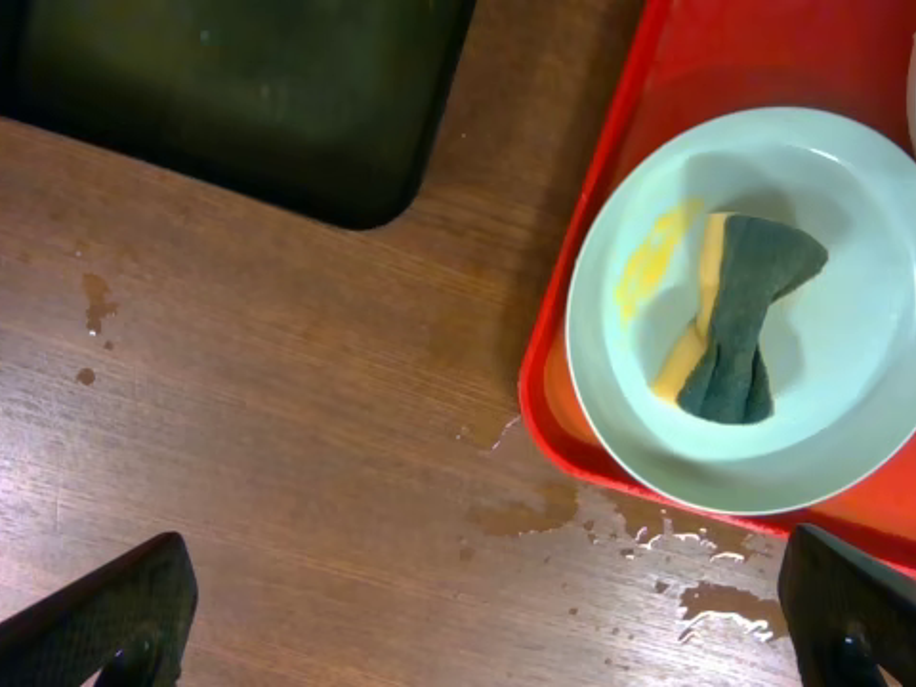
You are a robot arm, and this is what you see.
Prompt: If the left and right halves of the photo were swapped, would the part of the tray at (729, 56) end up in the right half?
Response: no

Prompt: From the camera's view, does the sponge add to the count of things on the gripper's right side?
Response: yes

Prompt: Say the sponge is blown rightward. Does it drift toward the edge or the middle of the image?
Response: the edge

